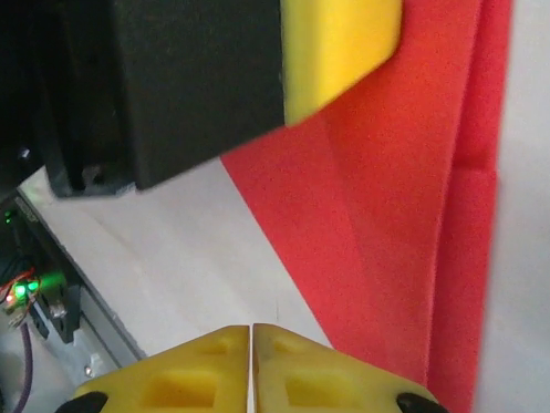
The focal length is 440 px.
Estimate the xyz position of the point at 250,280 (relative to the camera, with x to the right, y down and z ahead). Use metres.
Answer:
(-0.010, 0.028, 0.168)

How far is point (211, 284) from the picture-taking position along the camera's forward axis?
18.7 centimetres

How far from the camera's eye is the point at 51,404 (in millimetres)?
445

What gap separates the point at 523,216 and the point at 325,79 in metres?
0.052

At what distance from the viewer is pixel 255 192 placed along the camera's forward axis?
0.155m

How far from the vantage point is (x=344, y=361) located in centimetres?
7.5

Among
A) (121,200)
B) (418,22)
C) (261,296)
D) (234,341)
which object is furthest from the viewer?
(121,200)

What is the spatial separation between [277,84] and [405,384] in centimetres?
5.7

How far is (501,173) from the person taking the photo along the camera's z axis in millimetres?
98

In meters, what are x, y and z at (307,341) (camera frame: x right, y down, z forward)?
(0.006, 0.025, 0.083)

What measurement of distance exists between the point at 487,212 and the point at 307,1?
0.203 feet

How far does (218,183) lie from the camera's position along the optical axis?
0.169 metres

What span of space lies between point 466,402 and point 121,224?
0.187 meters

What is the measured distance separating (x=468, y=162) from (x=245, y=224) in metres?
0.084

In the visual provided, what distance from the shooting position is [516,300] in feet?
0.335

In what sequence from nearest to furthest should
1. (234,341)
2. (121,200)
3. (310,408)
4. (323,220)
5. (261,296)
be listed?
(310,408) → (234,341) → (323,220) → (261,296) → (121,200)

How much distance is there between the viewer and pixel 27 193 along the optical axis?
13.96 inches

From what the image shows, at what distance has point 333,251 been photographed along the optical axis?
13.6cm

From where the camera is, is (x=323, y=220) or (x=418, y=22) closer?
(x=418, y=22)

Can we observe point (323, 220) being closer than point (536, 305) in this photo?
No

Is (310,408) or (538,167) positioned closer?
(310,408)

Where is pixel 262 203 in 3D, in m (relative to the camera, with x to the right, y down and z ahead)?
(-0.004, -0.001, 0.153)

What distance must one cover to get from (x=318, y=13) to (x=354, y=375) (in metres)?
0.064
